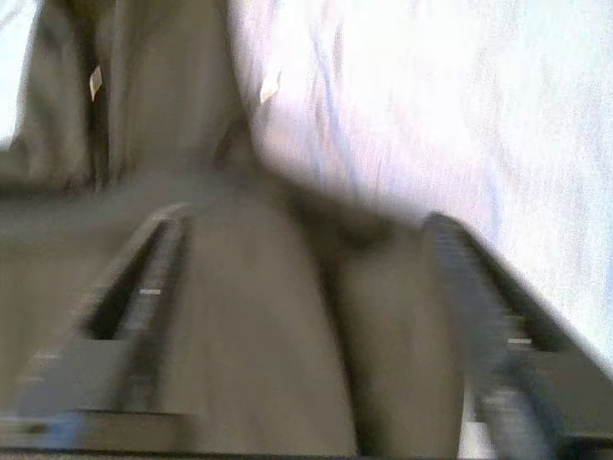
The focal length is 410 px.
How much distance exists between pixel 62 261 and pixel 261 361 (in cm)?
19.8

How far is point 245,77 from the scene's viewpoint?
34.5 centimetres

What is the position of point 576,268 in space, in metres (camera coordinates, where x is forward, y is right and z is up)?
(0.275, 0.173, -0.024)

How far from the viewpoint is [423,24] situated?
0.309 metres

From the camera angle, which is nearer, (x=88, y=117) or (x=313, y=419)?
(x=313, y=419)

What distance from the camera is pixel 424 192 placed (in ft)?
0.987

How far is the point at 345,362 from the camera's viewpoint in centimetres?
27.6

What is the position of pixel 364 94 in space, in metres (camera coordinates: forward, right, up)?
(0.319, 0.044, 0.103)

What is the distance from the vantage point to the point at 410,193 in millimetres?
303

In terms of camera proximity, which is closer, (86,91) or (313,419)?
(313,419)

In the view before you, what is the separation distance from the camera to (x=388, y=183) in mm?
308

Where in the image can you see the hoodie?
[246, 319]

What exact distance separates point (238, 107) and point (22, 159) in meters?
0.218

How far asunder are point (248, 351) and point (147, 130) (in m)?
0.206

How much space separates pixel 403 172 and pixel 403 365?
135 mm

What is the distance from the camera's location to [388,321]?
0.276 metres

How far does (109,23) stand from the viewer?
358mm
